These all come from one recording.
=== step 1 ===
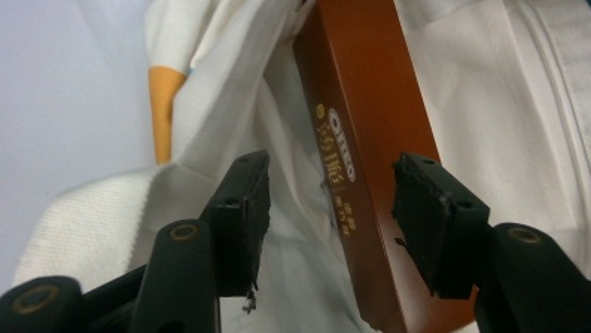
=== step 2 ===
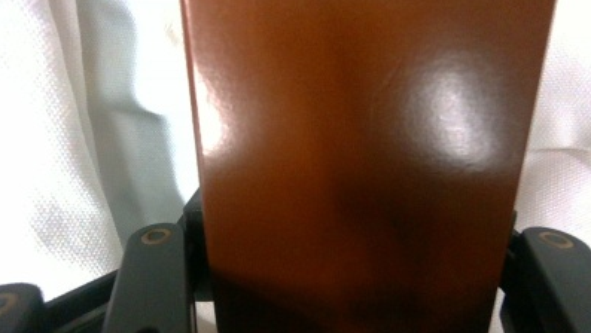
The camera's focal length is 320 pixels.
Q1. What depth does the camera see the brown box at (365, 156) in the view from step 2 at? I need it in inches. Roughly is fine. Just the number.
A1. 2

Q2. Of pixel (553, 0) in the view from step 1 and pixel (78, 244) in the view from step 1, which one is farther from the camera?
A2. pixel (553, 0) in the view from step 1

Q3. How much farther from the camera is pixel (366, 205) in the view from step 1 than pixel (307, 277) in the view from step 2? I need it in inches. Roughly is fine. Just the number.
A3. 4

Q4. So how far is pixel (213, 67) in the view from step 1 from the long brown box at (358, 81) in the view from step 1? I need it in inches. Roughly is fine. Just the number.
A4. 3

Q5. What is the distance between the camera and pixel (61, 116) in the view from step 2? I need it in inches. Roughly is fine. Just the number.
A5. 3

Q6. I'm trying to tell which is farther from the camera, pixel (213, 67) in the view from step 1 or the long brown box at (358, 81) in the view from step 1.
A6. long brown box at (358, 81) in the view from step 1

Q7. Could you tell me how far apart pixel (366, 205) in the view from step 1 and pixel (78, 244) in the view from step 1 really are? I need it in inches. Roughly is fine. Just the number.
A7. 5

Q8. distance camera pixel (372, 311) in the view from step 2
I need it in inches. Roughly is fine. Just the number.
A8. 3

